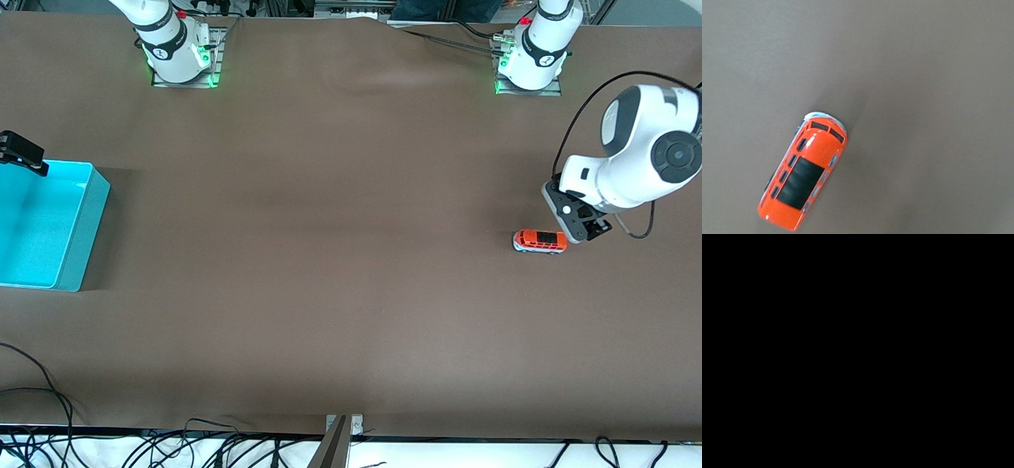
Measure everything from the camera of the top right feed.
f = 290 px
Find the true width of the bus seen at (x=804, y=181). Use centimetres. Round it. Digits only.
5

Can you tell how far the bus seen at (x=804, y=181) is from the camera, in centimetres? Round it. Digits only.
29

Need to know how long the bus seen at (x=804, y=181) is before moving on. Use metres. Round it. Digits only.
0.13

